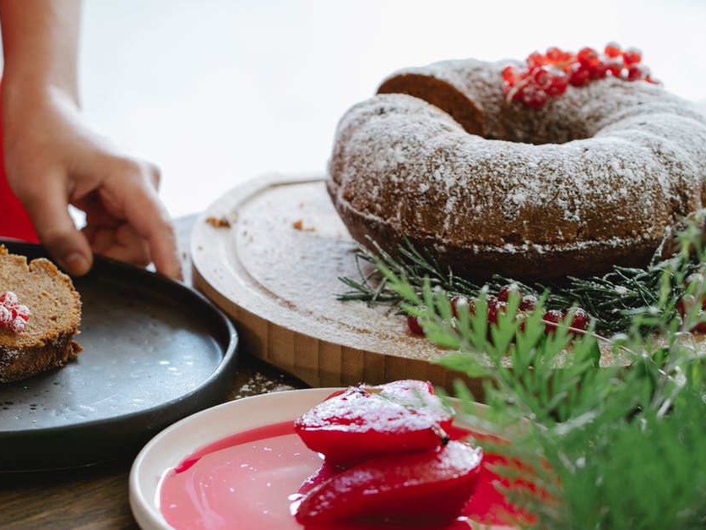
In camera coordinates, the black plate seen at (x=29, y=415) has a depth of 76 cm.
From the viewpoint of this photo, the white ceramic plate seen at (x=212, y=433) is 73 cm away.
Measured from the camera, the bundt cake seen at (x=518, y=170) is 88 cm away.
